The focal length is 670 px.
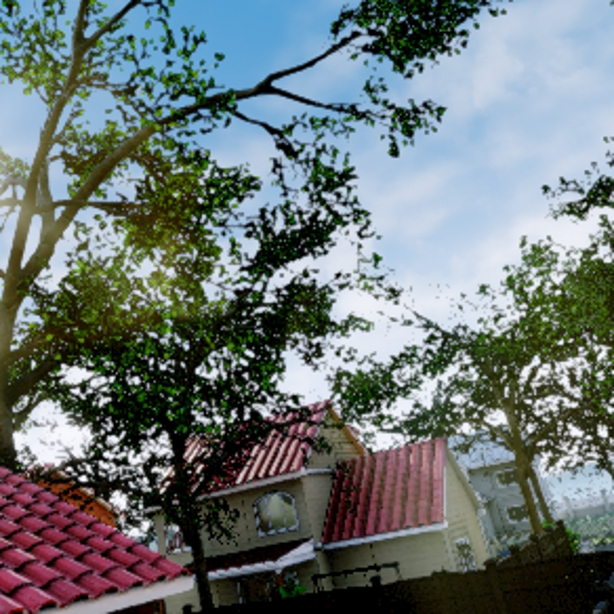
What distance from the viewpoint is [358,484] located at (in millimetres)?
30237

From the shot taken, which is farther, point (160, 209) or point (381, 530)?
point (381, 530)

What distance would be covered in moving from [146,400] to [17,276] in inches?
279

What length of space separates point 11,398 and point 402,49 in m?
17.9

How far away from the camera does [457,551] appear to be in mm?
27531

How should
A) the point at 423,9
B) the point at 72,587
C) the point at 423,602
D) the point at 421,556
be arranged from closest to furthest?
the point at 72,587
the point at 423,602
the point at 423,9
the point at 421,556

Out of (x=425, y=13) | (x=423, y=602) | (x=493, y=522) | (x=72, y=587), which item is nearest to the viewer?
(x=72, y=587)

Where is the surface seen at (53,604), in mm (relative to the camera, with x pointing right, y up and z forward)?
(-3326, -3867, 8570)

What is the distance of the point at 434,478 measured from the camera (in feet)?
92.8

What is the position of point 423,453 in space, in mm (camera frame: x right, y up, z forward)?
(4960, -6359, 29918)

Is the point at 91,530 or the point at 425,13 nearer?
the point at 91,530

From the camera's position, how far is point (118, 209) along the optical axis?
76.5ft

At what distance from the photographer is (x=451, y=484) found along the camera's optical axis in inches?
1174

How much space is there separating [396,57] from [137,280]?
13.5 meters

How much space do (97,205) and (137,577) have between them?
1519 cm

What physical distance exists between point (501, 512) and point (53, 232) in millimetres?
49341

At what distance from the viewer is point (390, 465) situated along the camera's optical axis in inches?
1191

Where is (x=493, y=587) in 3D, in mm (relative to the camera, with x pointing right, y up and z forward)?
(4321, -6625, 16356)

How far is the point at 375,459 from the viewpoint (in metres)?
31.3

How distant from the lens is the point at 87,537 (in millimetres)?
10703

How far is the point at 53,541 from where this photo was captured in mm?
10219

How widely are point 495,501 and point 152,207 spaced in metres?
47.1

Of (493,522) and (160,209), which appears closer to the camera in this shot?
(160,209)
